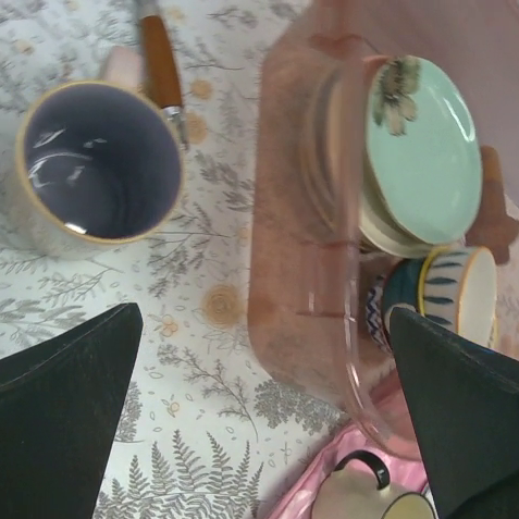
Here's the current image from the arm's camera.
**Question:** Please identify whether the blue-patterned bowl @ column 461, row 295 or the mint-green plate @ column 423, row 147 is farther from the gripper's fingertips.
**Answer:** mint-green plate

**Question:** Measured directly from the gripper's fingertips, is the brown-handled knife @ column 159, row 65 at most 10 cm away?
**Answer:** no

